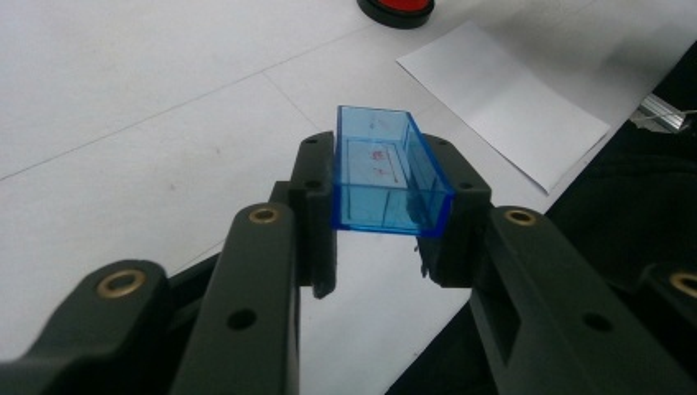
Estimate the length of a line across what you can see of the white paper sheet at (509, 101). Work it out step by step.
Physical span ≈ 14.7 cm
Endpoints: (436, 40), (577, 158)
Span in the image = √((577 - 436)² + (158 - 40)²) = 184 px
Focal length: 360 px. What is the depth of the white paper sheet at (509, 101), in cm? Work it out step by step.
Depth = focal length · physical span / span in the image = 360 · 14.7 / 184 = 28.8 cm
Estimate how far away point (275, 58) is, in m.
0.256
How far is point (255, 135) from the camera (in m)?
0.218
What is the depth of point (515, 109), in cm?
27.7
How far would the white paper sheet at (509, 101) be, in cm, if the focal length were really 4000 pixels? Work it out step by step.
Depth = focal length · physical span / span in the image = 4000 · 14.7 / 184 = 319.6 cm
